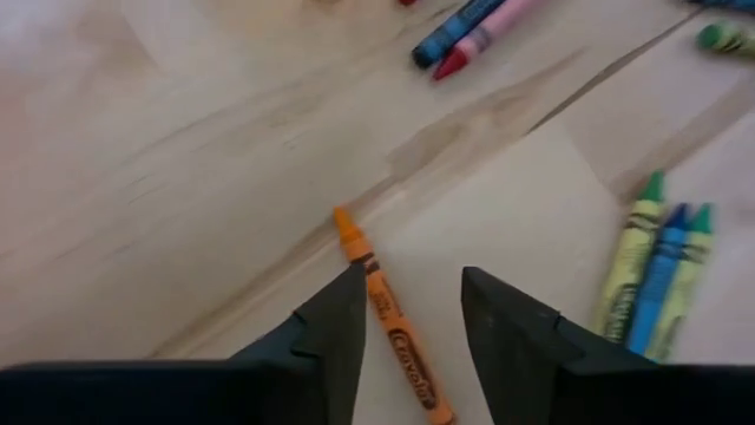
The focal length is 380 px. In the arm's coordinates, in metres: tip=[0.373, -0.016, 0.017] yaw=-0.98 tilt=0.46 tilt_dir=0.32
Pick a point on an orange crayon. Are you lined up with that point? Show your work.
Orange crayon: pixel (388, 325)
Going straight down, the gripper lands at: (401, 277)
Offset right in the picture ~ -0.005 m
Offset up in the picture ~ -0.016 m
Picture right, in the arm's axes = (cos(yaw), sin(yaw)) = (cos(-0.98), sin(-0.98)) = (0.557, -0.830)
Picture up, in the arm's axes = (-sin(yaw), cos(yaw)) = (0.830, 0.557)
Move = offset right * picture right + offset up * picture up = -0.005 * (0.557, -0.830) + (-0.016) * (0.830, 0.557) = (-0.016, -0.005) m
Goal = tip + move = (0.373, -0.016) + (-0.016, -0.005) = (0.357, -0.021) m
Distance to move = sqrt((-0.016)**2 + (-0.005)**2) = 0.017 m
Lined up (within 0.02 m)? 0.017 < 0.02, so yes
